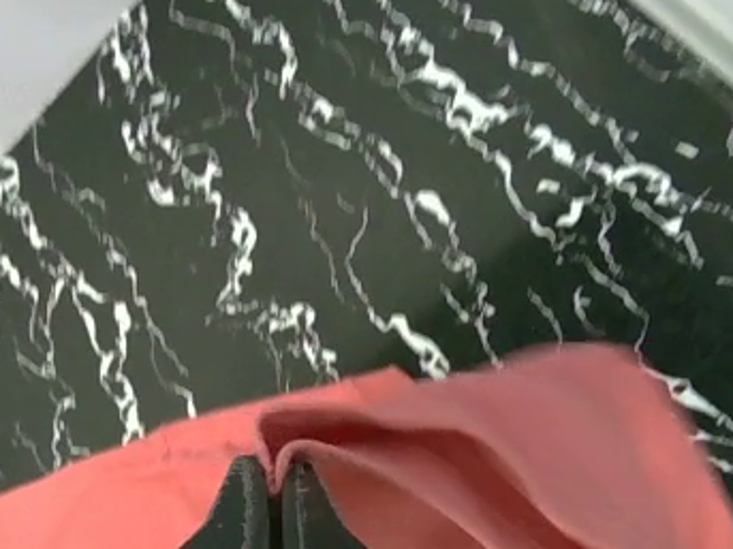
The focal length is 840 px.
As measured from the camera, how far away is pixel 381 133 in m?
0.518

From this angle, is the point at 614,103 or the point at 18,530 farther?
the point at 18,530

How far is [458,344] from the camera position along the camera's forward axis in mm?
469

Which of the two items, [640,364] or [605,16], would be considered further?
[605,16]

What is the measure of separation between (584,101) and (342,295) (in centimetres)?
17.0

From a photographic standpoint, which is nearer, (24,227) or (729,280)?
(729,280)

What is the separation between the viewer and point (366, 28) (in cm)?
53.9

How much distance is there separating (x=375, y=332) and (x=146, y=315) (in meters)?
0.167

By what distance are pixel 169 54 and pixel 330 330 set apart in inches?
9.48

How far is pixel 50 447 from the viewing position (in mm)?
563

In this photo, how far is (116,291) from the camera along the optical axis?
570 mm

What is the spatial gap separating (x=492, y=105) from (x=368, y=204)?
0.089 meters

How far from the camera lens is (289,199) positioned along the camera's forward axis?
20.96 inches

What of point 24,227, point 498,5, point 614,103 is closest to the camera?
point 614,103

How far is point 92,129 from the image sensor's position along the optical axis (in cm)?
61.1

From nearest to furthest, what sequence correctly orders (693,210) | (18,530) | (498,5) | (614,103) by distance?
(693,210)
(614,103)
(498,5)
(18,530)

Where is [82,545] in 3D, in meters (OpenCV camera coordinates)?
(-0.189, 0.180, 0.527)

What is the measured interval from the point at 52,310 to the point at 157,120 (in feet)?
0.509

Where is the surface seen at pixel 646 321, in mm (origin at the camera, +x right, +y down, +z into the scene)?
(140, 25, 435)

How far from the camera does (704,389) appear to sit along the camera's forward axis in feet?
1.369

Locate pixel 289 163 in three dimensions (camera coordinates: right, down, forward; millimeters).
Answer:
(-49, -69, 538)

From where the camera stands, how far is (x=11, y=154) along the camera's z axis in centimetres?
63.9

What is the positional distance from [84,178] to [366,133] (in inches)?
8.68
